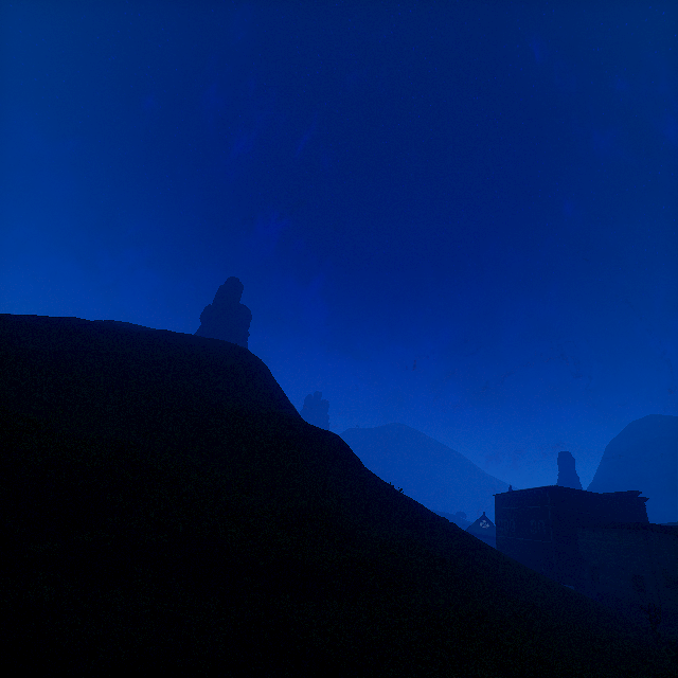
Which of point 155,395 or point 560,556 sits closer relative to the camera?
point 155,395

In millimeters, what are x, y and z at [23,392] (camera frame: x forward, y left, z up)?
(18781, 17461, -2964)

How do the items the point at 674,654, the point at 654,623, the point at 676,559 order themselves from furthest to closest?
the point at 676,559 > the point at 654,623 > the point at 674,654

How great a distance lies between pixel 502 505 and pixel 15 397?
6139 centimetres

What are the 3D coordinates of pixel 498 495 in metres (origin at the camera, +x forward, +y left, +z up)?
(56.31, -26.48, -25.96)

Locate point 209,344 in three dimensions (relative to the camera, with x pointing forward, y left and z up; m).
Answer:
(47.34, 18.12, -0.81)

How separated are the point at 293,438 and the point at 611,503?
143 feet

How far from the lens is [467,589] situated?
21.3 meters

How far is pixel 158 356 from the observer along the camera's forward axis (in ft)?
110

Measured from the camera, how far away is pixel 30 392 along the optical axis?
62.7 ft

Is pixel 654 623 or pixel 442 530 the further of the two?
pixel 442 530

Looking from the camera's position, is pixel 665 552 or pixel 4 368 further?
pixel 665 552

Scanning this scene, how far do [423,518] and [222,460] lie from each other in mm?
21442

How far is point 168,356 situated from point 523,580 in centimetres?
3742

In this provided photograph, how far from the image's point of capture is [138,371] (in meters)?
28.0

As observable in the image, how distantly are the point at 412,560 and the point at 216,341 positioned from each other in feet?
129

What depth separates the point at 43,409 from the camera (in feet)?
59.1

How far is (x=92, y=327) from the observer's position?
3572cm

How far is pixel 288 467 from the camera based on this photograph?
73.9 feet

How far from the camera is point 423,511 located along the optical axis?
34.0 metres

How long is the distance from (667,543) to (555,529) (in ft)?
39.3

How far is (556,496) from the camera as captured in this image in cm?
4316

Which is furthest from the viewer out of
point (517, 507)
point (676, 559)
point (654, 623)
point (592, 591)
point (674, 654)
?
point (517, 507)
